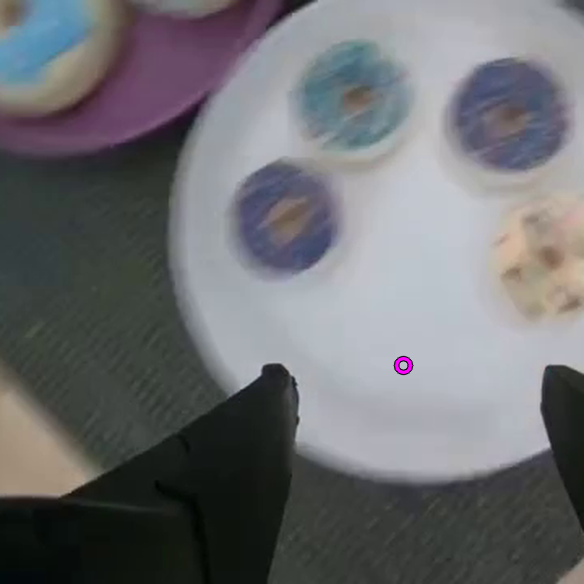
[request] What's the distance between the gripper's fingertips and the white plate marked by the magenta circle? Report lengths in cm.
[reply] The white plate marked by the magenta circle is located 11.6 cm from the end effector's fingertips.
